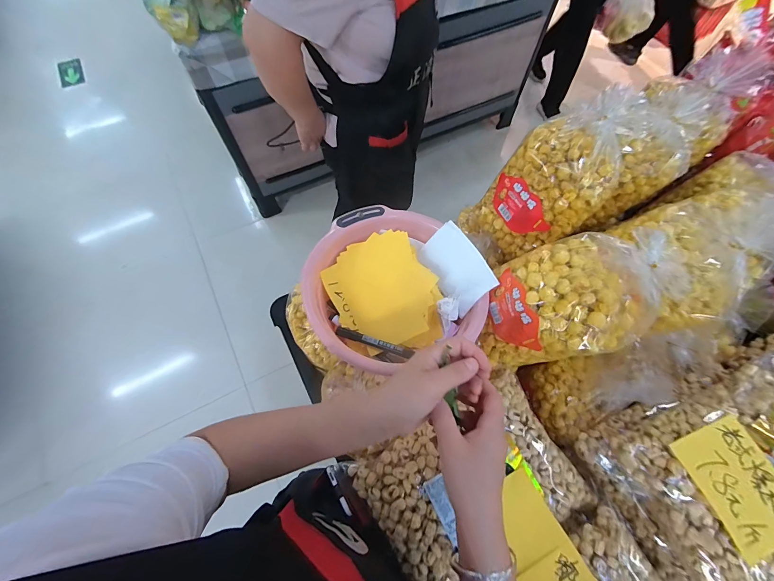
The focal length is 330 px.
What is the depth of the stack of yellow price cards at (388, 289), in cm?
54.0
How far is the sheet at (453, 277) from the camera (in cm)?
54.3
